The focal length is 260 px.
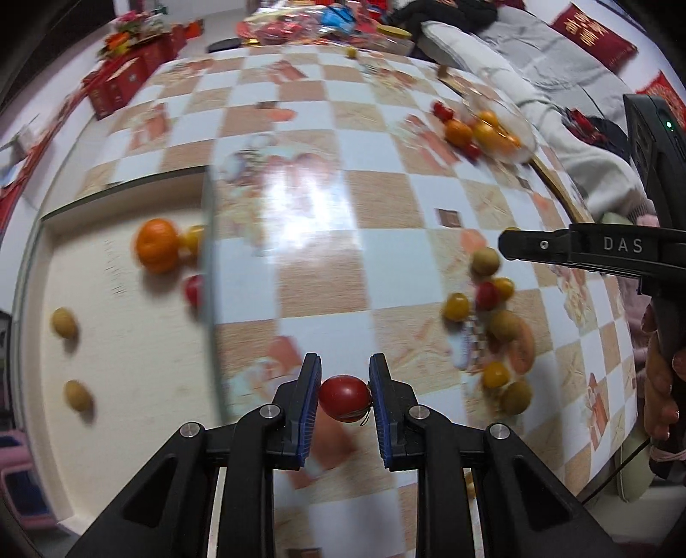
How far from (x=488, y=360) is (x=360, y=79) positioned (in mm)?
401

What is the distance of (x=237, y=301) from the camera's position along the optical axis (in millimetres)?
174

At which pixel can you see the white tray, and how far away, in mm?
(129,344), 142 mm

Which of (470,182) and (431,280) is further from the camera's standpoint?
(470,182)

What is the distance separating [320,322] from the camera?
17.9 cm

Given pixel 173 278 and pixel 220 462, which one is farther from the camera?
pixel 173 278

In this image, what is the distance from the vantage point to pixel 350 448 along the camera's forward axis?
0.506 feet

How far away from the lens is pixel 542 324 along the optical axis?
0.693 feet

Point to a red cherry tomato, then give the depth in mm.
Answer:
(344,398), 107 mm

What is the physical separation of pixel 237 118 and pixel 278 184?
12.6cm

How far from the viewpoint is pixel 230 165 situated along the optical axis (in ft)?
0.695

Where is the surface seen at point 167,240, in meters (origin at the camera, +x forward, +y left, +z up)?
(0.145, 0.119, 0.035)

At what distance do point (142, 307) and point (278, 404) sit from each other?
144mm

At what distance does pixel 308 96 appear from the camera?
0.869 feet

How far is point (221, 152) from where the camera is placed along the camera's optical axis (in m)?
0.216

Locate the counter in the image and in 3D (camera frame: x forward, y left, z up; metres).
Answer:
(386, 275), at (0.198, -0.031, 0.013)

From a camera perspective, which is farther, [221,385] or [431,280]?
[431,280]

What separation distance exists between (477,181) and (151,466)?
1.123 feet

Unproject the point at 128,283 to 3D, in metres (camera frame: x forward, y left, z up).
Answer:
(0.154, 0.168, 0.007)

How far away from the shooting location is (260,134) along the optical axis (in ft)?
0.755
